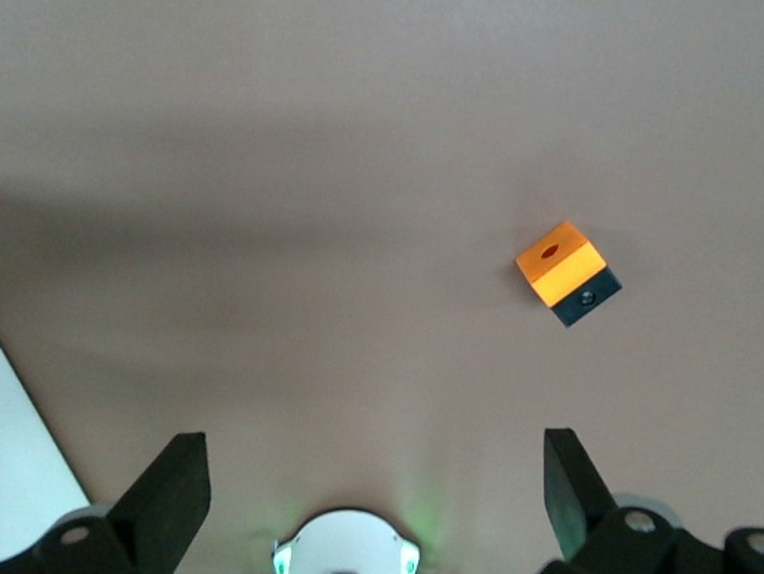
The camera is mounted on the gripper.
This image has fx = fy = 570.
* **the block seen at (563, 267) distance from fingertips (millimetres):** 434
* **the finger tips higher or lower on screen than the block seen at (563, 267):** lower
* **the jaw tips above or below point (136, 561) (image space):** above
